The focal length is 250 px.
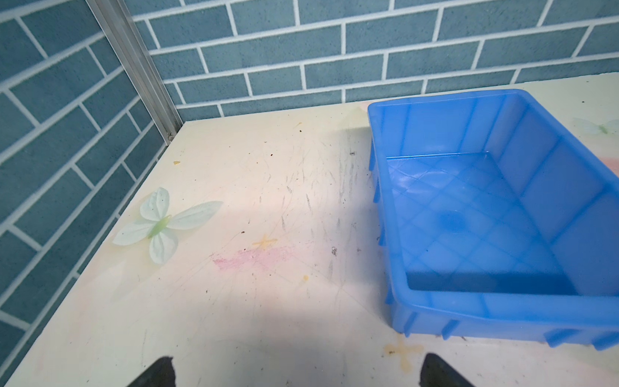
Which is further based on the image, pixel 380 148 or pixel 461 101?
pixel 461 101

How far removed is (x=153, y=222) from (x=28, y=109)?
0.563ft

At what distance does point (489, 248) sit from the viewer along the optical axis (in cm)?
19.9

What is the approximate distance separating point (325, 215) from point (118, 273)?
209mm

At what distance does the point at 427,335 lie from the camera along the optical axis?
16.4cm

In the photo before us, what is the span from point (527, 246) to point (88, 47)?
537 millimetres

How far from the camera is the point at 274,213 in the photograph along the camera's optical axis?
258 mm

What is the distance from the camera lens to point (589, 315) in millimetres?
116

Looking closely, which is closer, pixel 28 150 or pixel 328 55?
pixel 28 150

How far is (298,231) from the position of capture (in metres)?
0.236

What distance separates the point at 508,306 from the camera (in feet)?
0.397

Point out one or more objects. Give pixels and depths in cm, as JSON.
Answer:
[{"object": "bin", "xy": [489, 216], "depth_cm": 22.0}]

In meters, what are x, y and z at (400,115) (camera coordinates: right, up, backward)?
(0.092, 0.074, -0.262)

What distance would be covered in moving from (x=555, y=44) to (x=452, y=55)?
13.0 cm

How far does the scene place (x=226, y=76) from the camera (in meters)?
0.427

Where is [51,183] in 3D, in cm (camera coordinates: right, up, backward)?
(-29.6, 1.1, -27.5)

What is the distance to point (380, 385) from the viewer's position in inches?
5.86

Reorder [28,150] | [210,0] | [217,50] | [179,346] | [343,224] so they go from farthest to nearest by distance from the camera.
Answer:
[217,50]
[210,0]
[28,150]
[343,224]
[179,346]
